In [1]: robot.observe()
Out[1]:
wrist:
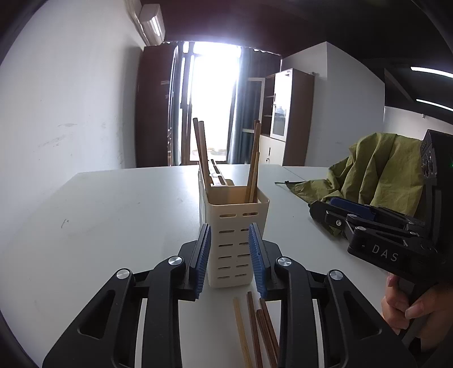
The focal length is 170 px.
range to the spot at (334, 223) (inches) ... 4.9
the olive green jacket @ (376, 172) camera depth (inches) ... 16.4
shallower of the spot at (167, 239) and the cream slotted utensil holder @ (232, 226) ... cream slotted utensil holder @ (232, 226)
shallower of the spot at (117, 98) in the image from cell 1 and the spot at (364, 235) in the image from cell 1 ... spot at (364, 235) in the image from cell 1
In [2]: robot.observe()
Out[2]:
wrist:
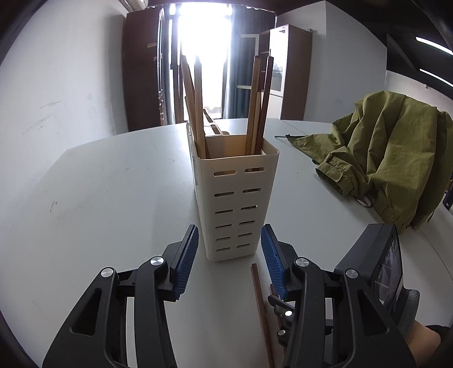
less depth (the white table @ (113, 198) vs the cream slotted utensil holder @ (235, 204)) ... cream slotted utensil holder
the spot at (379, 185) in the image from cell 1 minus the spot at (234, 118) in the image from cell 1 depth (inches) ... -105.2
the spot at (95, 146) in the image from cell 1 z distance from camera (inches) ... 37.2
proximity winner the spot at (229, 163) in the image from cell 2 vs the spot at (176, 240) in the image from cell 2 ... spot at (229, 163) in the image from cell 2
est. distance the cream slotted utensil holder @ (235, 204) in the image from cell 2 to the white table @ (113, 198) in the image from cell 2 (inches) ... 12.3
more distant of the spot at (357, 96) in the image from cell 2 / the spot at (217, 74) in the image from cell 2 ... spot at (217, 74) in the image from cell 2
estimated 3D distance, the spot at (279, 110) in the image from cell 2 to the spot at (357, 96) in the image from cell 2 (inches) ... 53.6
